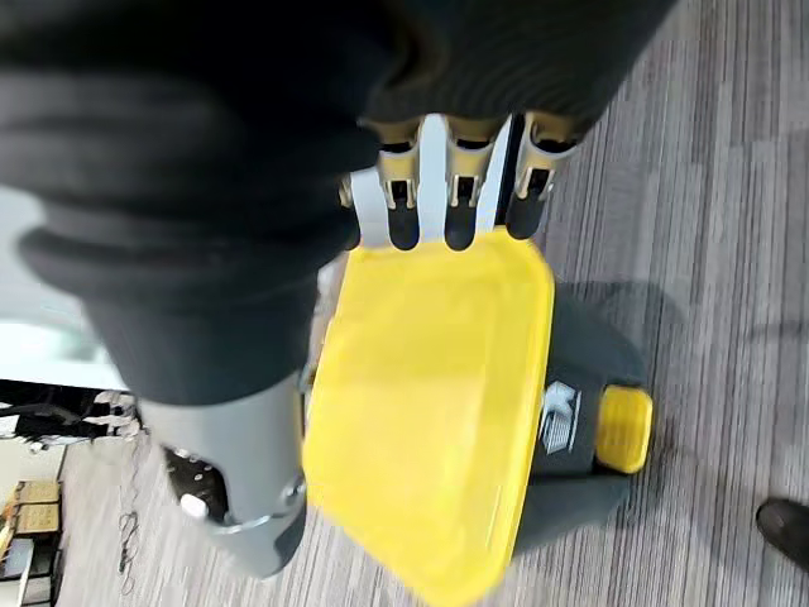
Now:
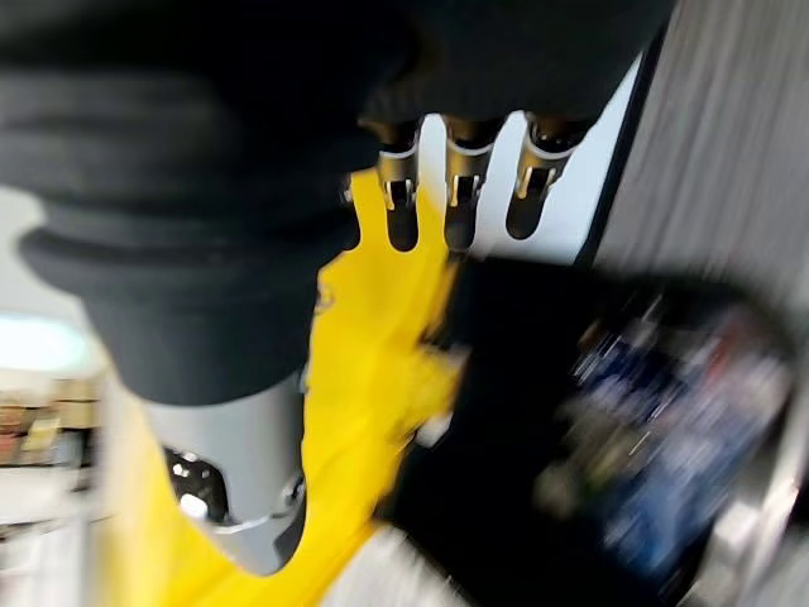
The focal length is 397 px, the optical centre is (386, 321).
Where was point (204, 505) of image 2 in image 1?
on the gripper
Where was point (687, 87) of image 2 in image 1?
hidden
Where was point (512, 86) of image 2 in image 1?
on the gripper
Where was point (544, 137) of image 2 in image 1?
on the gripper
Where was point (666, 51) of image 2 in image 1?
hidden
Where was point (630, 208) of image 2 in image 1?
hidden
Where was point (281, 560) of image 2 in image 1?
on the gripper
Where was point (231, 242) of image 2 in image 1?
on the gripper
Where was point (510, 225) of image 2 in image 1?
on the gripper
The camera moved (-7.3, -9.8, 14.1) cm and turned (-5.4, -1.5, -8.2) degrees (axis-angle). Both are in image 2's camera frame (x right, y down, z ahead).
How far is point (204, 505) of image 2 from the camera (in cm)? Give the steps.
Same point in image 1: it moves with the camera, so can't triangulate
Depth ≈ 7.5 cm
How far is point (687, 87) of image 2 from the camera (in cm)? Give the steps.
Same point in image 1: hidden, so can't triangulate
Depth ≈ 68.4 cm
